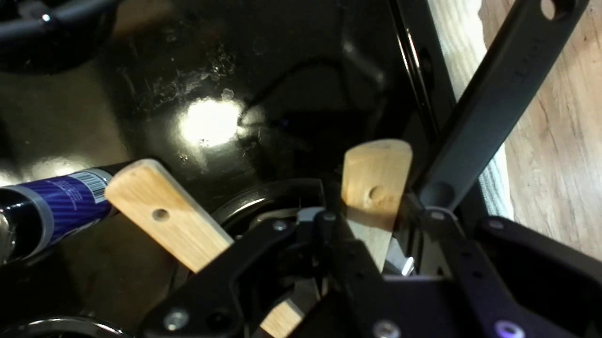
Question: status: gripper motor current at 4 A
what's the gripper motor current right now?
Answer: 4 A

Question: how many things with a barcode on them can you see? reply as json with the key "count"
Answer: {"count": 1}

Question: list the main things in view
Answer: wooden handles, black handle, purple-blue labelled container, shiny black surface, pale cloth, wood-look floor, black gripper

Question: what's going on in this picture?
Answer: a black gripper is over a shiny black surface, with wooden-handled utensils, a black handle and a container lying on its side around it.

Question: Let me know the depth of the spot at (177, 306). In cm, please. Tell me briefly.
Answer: Roughly 8.4 cm from the viewpoint.

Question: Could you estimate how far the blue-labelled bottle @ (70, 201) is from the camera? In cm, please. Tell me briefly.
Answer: Somewhere near 23.3 cm.

